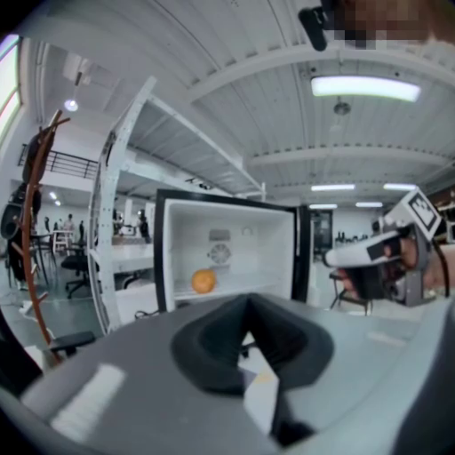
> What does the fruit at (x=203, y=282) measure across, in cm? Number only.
6.6
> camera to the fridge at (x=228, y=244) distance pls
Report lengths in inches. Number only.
21.3
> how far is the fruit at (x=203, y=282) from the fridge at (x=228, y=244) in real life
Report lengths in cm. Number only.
23.4
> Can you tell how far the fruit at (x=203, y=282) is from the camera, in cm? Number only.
32.2
